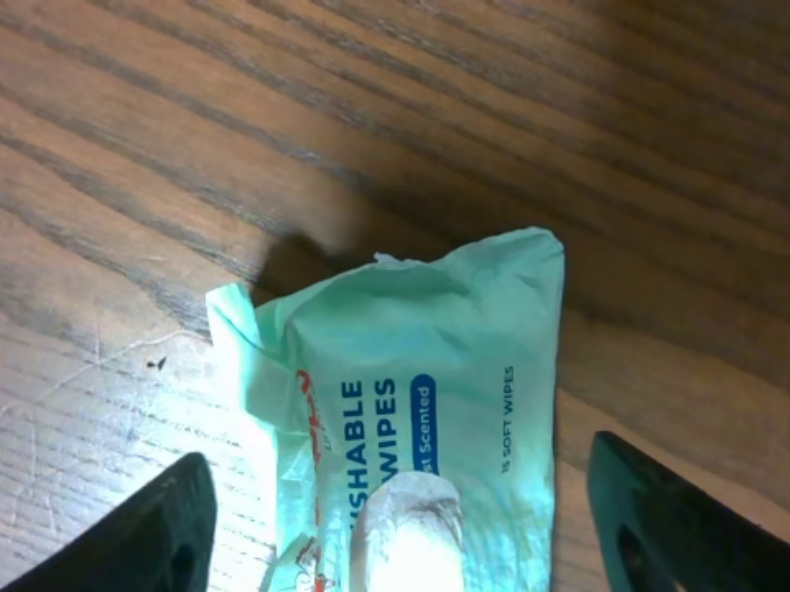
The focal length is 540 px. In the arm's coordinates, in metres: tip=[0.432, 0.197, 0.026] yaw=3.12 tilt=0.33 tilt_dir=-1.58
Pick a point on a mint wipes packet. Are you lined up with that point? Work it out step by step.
Mint wipes packet: at (395, 359)
Going straight down, the gripper lands at: (385, 426)
Error right in the picture ≈ 0.002 m
Error up in the picture ≈ 0.018 m
Picture right, in the arm's axes = (cos(yaw), sin(yaw)) = (cos(3.12), sin(3.12)) = (-1.000, 0.022)
Picture up, in the arm's axes = (-sin(yaw), cos(yaw)) = (-0.022, -1.000)
Move = error right × picture right + error up × picture up = 0.002 × (-1.000, 0.022) + 0.018 × (-0.022, -1.000) = (-0.002, -0.018) m
New position = tip + move = (0.432, 0.197) + (-0.002, -0.018) = (0.430, 0.179) m
Distance to move = √((-0.002)² + (-0.018)²) = 0.018 m
Lined up (within 0.02 m)? 0.018 < 0.02, so yes
